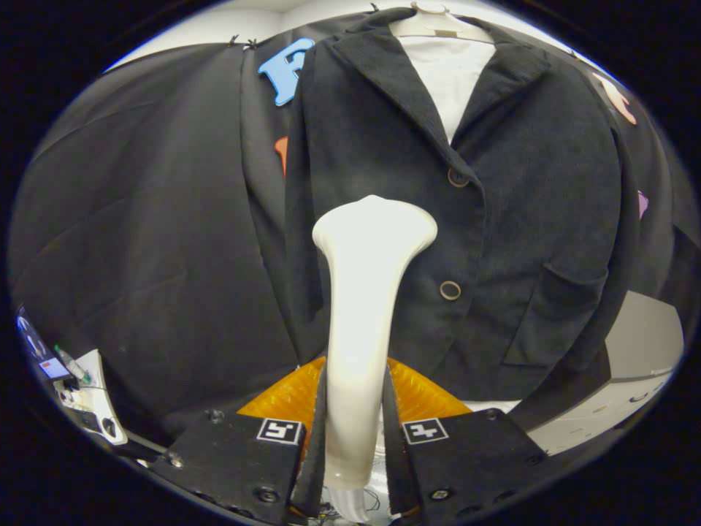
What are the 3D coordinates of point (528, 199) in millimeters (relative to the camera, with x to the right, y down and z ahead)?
(166, -70, 166)

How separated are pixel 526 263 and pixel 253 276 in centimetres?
87.5

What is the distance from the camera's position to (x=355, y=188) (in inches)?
9.91

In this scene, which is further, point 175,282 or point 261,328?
point 261,328

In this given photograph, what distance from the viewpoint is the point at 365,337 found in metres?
0.12

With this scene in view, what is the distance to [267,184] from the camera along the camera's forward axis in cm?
74.3

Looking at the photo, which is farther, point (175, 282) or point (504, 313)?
point (175, 282)

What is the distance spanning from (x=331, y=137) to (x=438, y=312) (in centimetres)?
26.7

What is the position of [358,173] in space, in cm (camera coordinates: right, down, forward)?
(0.9, -11.4, 24.3)

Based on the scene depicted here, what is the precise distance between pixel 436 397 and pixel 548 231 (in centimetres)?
20.2

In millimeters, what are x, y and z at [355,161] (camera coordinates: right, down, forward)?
(4, -130, 239)

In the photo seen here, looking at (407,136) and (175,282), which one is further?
(175,282)

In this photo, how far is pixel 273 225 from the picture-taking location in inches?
32.09

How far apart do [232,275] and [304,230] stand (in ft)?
1.96

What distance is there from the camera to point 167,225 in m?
0.56

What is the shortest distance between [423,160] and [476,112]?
0.09 metres

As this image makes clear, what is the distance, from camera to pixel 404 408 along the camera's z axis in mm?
79

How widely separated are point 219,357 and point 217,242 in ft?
1.68

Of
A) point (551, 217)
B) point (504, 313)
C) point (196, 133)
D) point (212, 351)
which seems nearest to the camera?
point (551, 217)

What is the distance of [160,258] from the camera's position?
1.831 ft

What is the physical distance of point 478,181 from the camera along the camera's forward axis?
17.8 cm

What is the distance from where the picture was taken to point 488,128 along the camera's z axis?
15.8 centimetres

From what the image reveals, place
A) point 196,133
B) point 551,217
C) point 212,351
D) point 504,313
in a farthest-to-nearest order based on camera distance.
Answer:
point 212,351, point 196,133, point 504,313, point 551,217
